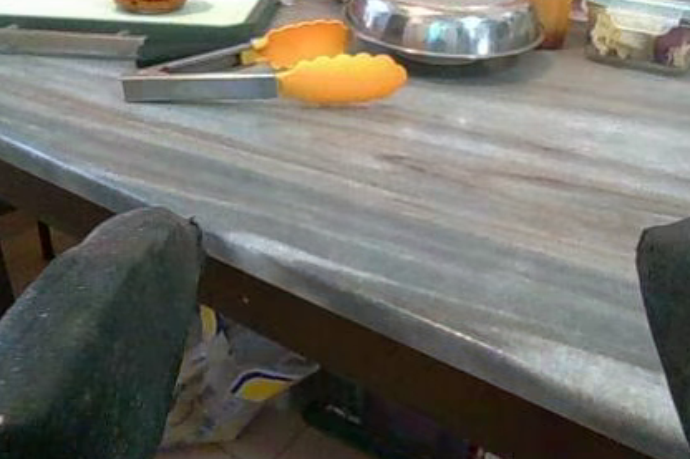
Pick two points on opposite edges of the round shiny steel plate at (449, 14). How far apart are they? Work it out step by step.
True size: about 15.2 cm
Edges: (345, 14), (534, 14)
Apparent size = 534 - 345 = 189 px
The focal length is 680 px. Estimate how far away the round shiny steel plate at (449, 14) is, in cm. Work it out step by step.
Distance = focal length * true size / apparent size = 680 * 15.2 / 189 = 54.7 cm
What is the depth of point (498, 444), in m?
0.289
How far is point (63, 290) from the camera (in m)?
0.068
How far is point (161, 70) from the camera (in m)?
0.450
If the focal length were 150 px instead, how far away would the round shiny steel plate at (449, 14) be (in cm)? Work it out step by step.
Distance = focal length * true size / apparent size = 150 * 15.2 / 189 = 12.1 cm
